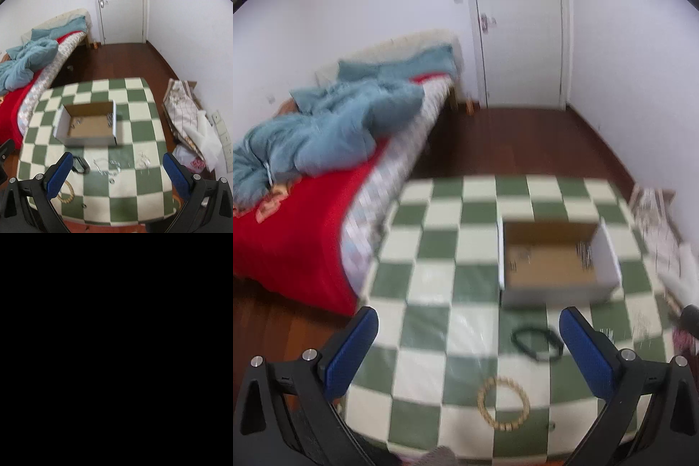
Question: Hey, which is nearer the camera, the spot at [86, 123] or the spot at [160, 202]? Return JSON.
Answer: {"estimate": "spot at [160, 202]"}

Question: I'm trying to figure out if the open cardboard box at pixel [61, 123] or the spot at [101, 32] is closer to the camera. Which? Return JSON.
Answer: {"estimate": "open cardboard box at pixel [61, 123]"}

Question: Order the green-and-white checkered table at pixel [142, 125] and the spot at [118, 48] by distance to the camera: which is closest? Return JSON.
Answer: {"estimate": "green-and-white checkered table at pixel [142, 125]"}

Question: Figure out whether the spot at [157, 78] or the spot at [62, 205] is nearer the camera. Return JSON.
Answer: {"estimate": "spot at [62, 205]"}

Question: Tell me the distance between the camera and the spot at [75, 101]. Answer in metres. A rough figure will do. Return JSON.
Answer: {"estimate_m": 0.45}

